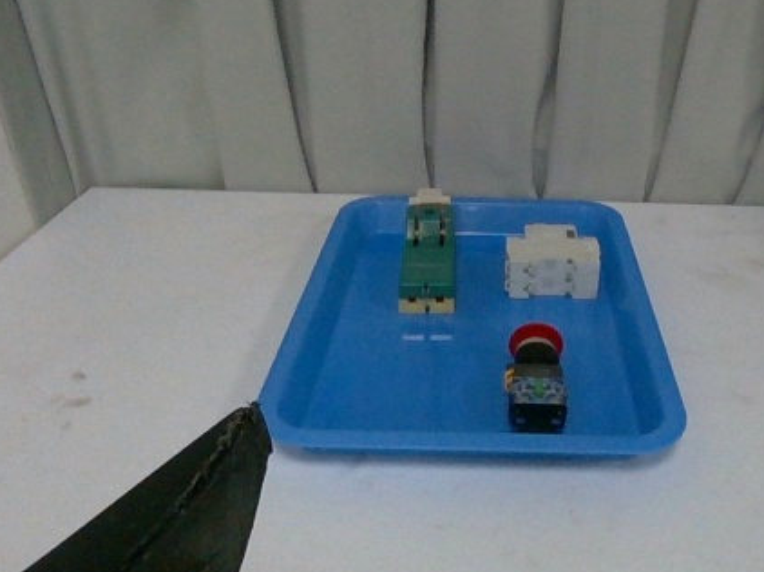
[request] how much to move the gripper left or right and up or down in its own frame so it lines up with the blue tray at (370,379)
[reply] Left: 9.0 centimeters and down: 26.0 centimeters
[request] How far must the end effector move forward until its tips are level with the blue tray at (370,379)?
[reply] Approx. 32.7 centimeters
